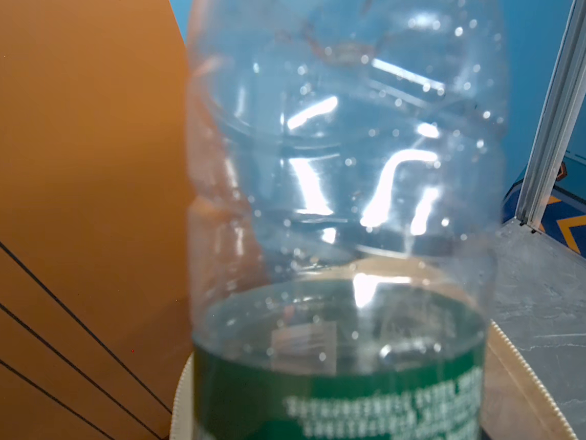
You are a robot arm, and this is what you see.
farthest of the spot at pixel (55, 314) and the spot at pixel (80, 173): the spot at pixel (55, 314)
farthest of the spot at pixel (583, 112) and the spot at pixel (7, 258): the spot at pixel (583, 112)
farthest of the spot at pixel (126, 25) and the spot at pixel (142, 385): the spot at pixel (142, 385)
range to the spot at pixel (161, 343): 47.2 cm
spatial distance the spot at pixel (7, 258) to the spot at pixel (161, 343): 19.0 cm
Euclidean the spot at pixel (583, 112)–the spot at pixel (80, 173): 75.2 cm
